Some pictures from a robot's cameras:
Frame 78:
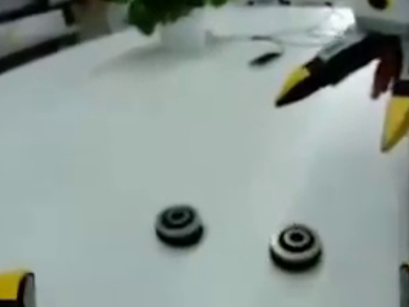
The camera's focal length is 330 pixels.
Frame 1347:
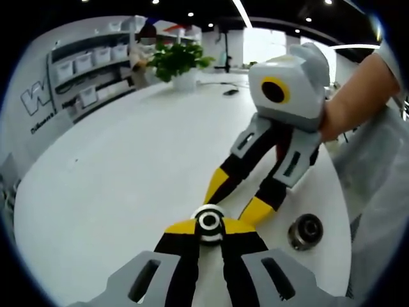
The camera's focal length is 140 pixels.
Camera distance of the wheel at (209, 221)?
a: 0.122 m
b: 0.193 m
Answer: a: 0.122 m
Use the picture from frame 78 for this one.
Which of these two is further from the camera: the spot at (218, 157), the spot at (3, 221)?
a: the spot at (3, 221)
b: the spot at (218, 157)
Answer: b: the spot at (218, 157)
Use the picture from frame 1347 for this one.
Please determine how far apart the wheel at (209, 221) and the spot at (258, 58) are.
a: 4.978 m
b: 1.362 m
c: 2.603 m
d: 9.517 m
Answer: a: 4.978 m
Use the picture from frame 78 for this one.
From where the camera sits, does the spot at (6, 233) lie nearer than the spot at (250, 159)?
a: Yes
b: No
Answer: a: Yes
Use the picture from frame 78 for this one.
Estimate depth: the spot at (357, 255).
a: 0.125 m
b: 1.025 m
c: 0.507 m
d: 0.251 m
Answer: d: 0.251 m
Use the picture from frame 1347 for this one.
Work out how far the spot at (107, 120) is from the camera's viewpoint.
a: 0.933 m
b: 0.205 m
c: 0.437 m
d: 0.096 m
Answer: c: 0.437 m
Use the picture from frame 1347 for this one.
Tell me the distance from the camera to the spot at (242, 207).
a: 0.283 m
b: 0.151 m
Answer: b: 0.151 m
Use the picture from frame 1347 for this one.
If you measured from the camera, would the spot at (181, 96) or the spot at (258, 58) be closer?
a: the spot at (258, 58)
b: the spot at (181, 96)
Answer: b: the spot at (181, 96)
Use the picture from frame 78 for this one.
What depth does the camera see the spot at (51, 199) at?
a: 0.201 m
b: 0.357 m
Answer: b: 0.357 m
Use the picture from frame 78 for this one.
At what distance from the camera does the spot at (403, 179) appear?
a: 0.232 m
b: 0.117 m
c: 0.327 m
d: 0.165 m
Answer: c: 0.327 m
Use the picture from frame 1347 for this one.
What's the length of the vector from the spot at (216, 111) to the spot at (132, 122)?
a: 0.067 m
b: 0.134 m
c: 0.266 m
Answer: c: 0.266 m
